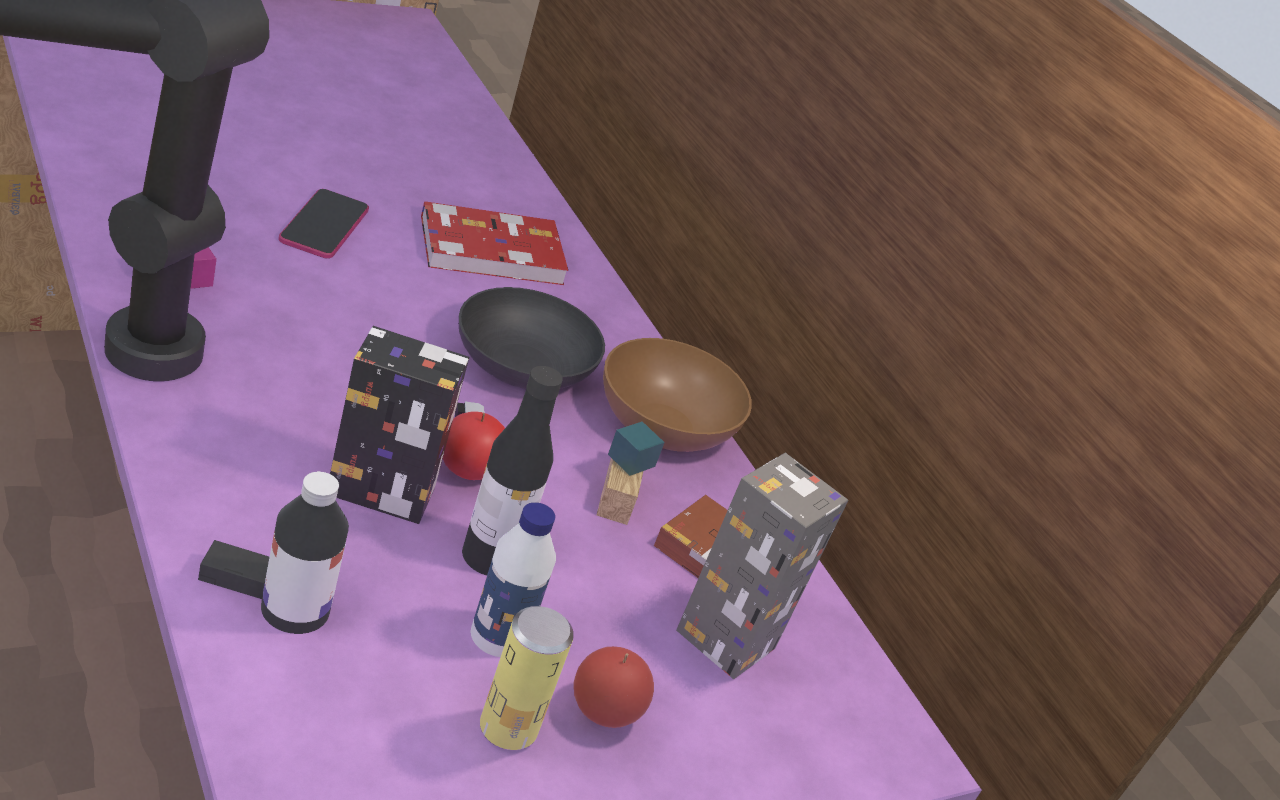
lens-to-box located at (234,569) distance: 1.30 m
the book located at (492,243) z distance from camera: 1.87 m
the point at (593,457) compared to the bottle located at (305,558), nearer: The bottle located at (305,558)
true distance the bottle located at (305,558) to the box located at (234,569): 0.10 m
